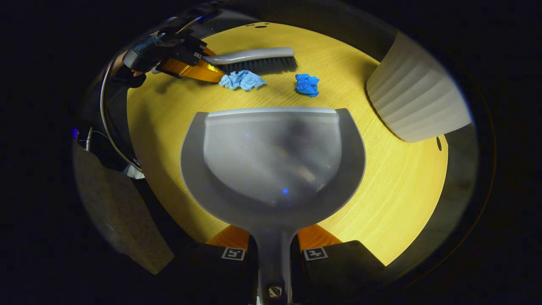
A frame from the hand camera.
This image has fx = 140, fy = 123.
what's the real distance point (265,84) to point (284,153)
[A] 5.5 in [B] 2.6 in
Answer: A
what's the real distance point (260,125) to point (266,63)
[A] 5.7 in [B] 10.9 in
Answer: A
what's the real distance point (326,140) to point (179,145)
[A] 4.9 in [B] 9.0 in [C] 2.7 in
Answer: B
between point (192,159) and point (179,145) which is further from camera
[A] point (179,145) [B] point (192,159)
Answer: A
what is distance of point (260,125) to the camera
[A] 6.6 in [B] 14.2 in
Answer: A
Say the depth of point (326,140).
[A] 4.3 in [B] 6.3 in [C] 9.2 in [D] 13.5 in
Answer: B
